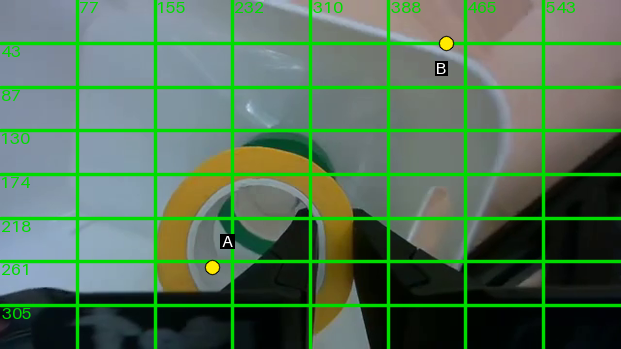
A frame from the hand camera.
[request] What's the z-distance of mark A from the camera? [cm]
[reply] The camera is 11.2 centimetres from mark A.
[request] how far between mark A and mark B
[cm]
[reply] About 15.4 centimetres, straight-line.
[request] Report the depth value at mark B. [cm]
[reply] Maybe 16.1 centimetres.
